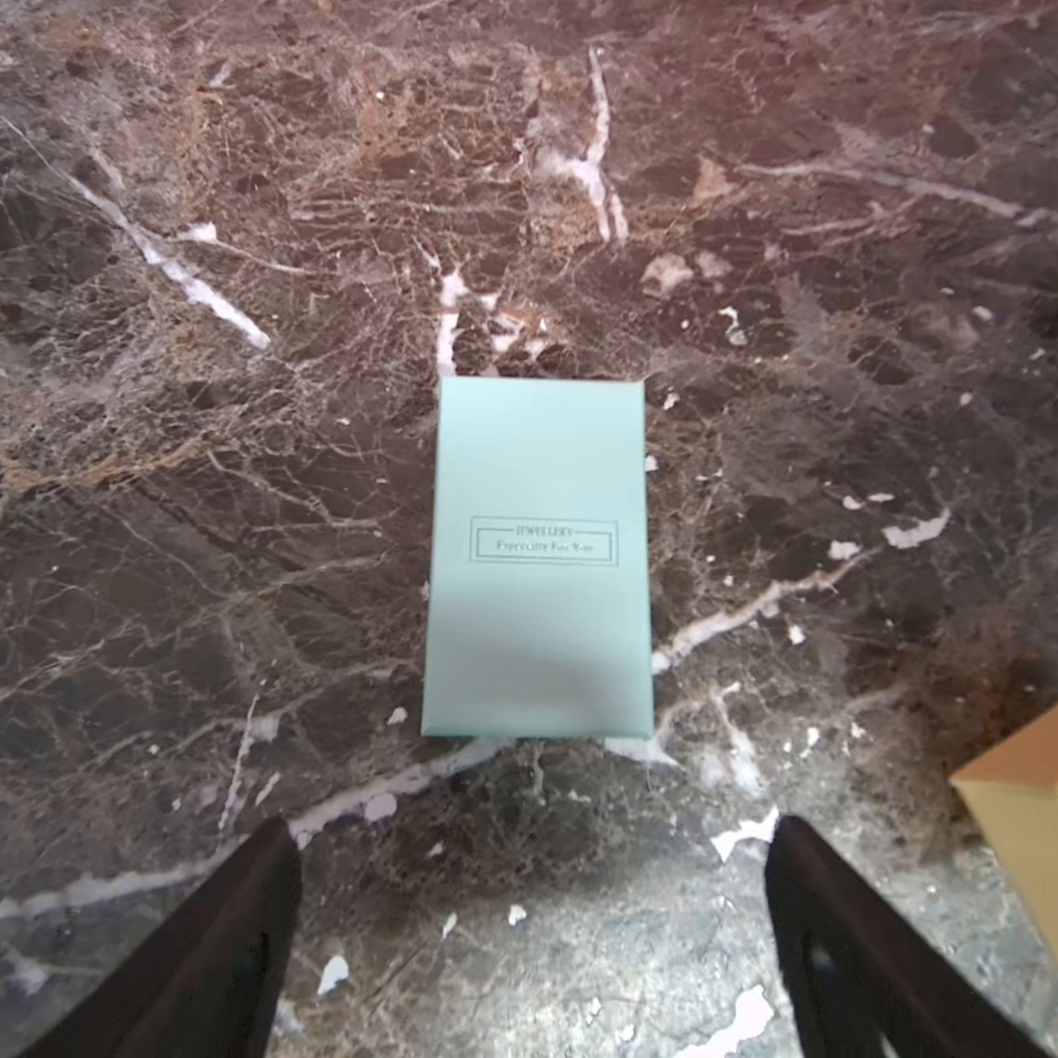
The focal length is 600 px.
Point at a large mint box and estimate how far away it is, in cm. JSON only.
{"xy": [539, 648], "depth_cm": 13.4}
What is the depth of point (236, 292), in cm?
18.1
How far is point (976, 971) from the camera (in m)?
0.148
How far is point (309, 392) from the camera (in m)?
0.175
